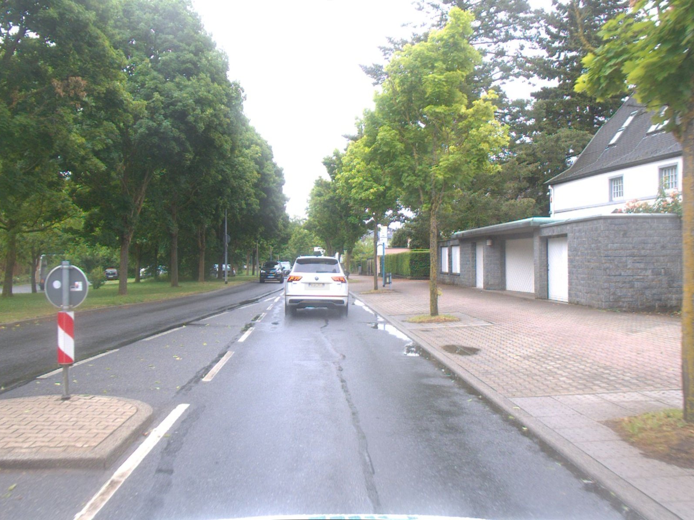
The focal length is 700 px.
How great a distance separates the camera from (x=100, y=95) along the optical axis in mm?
19807

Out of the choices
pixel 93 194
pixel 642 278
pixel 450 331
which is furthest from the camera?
pixel 93 194

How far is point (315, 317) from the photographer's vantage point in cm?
1911

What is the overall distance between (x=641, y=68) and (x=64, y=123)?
18987mm

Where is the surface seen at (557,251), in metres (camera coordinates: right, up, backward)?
(6.83, 0.26, -22.93)

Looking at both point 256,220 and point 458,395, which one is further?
point 256,220

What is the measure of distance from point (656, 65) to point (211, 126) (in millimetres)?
23590

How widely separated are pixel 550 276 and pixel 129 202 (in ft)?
54.4

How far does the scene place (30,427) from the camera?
245 inches

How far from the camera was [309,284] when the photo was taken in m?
18.9

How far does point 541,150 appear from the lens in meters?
40.4

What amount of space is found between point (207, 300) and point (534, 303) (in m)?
12.0

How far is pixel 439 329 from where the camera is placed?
1554 cm

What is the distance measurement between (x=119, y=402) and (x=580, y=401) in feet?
15.7

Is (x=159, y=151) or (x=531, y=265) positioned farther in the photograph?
(x=531, y=265)

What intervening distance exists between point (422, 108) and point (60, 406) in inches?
556

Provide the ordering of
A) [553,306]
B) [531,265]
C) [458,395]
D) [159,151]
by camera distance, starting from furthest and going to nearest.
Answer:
[531,265] > [159,151] > [553,306] > [458,395]

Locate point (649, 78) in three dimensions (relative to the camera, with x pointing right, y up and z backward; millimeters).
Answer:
(2474, 1421, -5808)

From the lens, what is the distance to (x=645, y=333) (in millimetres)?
12999

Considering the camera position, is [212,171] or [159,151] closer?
[159,151]

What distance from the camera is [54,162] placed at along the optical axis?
73.4 ft

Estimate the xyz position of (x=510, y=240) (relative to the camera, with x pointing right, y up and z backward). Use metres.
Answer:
(6.94, 0.77, -29.90)

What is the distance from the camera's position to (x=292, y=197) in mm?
61044
